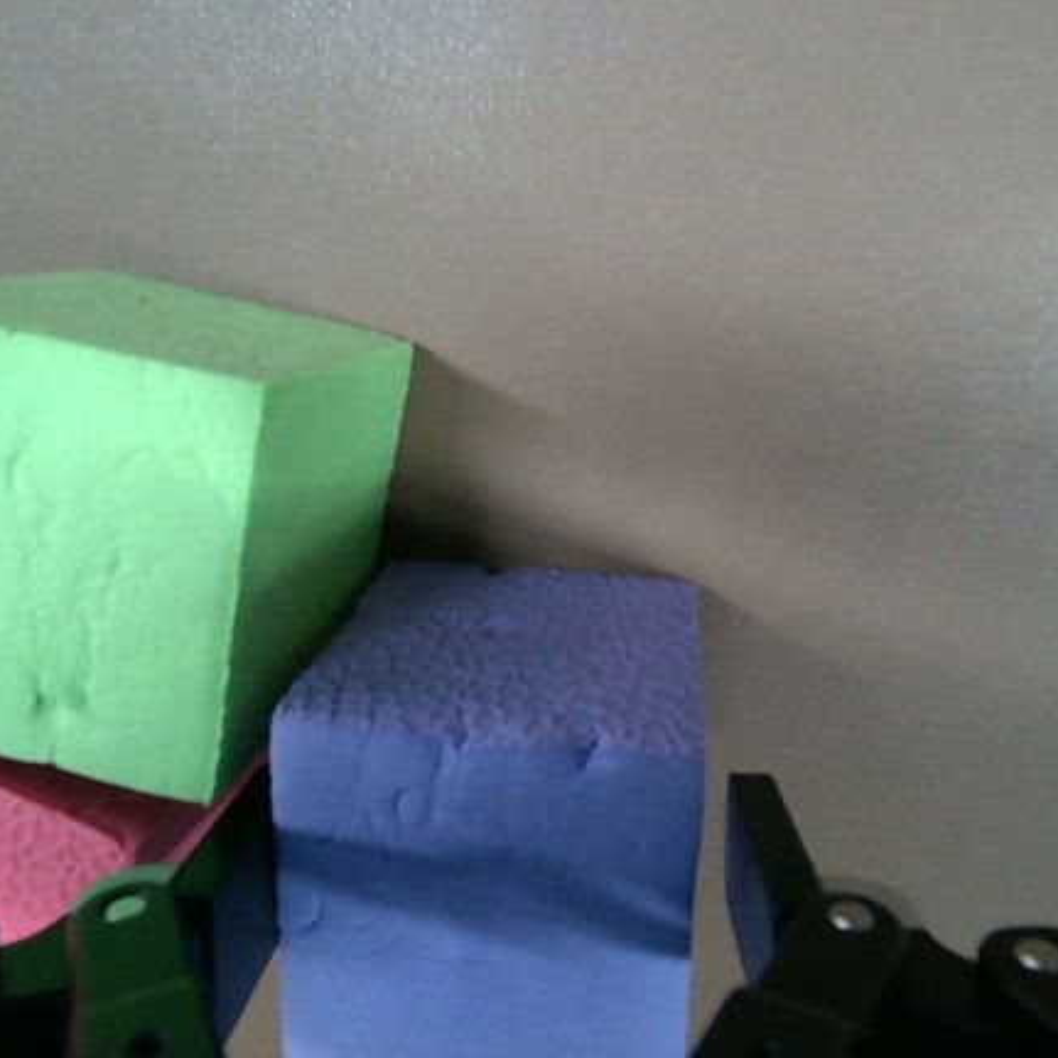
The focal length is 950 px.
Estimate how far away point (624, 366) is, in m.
0.169
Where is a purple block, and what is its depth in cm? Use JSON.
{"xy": [494, 737], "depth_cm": 12.5}
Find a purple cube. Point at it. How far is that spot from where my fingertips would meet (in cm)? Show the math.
Where the fingertips would meet: at (515, 838), depth ≈ 16.4 cm
Purple cube: at (489, 826), depth ≈ 12.7 cm
Forward = object depth − fingertip depth = 12.7 − 16.4 = -3.7 cm
Right of the fingertips ≈ -0.1 cm
Down from the fingertips ≈ -1.6 cm
Distance = √(forward² + right² + down²) = √((-3.7)² + (-0.1)² + (-1.6)²) = 4.0 cm
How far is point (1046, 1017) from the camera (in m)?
0.093
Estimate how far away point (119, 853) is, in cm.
13.4
